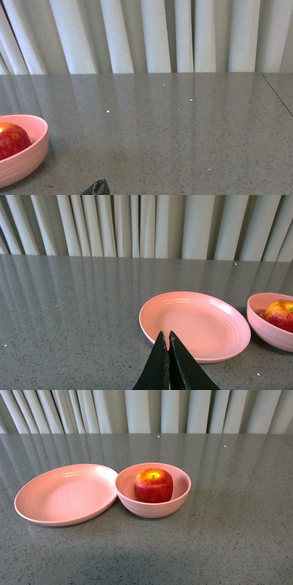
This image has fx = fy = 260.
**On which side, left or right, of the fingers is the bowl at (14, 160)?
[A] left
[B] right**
A

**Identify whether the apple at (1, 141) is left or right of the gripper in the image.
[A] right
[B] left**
B

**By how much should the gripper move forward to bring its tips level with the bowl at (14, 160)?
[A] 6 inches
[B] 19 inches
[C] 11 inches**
A

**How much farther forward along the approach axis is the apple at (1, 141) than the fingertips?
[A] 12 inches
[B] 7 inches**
B

